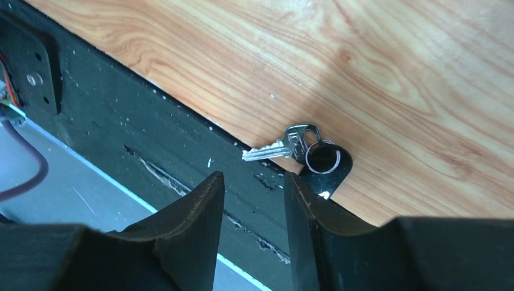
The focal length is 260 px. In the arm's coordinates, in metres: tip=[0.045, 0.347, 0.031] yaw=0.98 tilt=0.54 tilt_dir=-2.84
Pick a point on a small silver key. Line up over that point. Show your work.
Small silver key: at (290, 147)
Spot straight below the gripper: (256, 160)
Offset right in the picture ≈ 0.021 m
Offset up in the picture ≈ 0.015 m
Picture right, in the arm's axes = (cos(yaw), sin(yaw)) = (cos(0.98), sin(0.98)) = (0.557, 0.830)
Picture up, in the arm's axes = (-sin(yaw), cos(yaw)) = (-0.830, 0.557)
Move = offset right · picture right + offset up · picture up = 0.021 · (0.557, 0.830) + 0.015 · (-0.830, 0.557) = (-0.001, 0.026) m
Goal = tip + move = (0.045, 0.347) + (-0.001, 0.026) = (0.044, 0.373) m
Length of the move = √((-0.001)² + 0.026²) = 0.026 m
Lined up already (within 0.02 m)? 0.026 ≥ 0.02, so no
